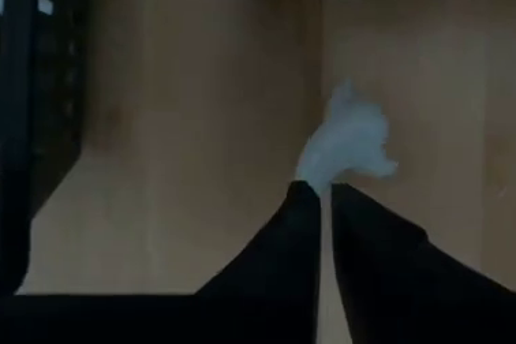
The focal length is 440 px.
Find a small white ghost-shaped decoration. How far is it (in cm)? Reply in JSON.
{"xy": [344, 148], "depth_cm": 11.9}
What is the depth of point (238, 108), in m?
0.121
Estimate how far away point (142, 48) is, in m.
0.119
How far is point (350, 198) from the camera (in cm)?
9.4
